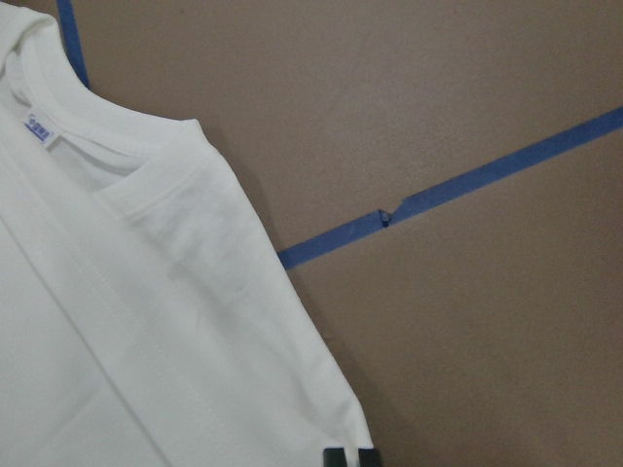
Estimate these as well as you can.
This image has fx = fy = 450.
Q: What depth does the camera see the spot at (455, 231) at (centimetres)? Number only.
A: 20.2
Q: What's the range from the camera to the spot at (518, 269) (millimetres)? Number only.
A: 191
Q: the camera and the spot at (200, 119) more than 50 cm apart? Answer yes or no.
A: no
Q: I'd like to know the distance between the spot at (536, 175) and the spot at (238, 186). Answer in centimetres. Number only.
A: 14.2
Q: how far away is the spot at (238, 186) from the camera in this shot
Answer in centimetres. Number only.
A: 22.6
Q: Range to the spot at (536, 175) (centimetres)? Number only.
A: 20.7
